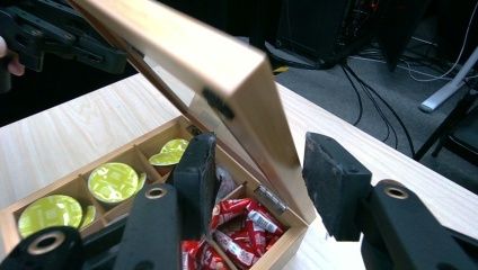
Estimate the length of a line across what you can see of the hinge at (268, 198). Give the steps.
Real span ≈ 3.5 cm
Edge pixels: (258, 189), (283, 211)
Span in the image = √((283 − 258)² + (211 − 189)²) = 33 px
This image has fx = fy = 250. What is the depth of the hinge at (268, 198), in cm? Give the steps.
Depth = focal length × real span ÷ span in the image = 250 × 3.5 ÷ 33 = 26.5 cm
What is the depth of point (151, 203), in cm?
6.2
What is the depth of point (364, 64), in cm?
177.9
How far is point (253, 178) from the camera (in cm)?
27.8
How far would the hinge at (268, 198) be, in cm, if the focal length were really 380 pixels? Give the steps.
Depth = focal length × real span ÷ span in the image = 380 × 3.5 ÷ 33 = 40.3 cm
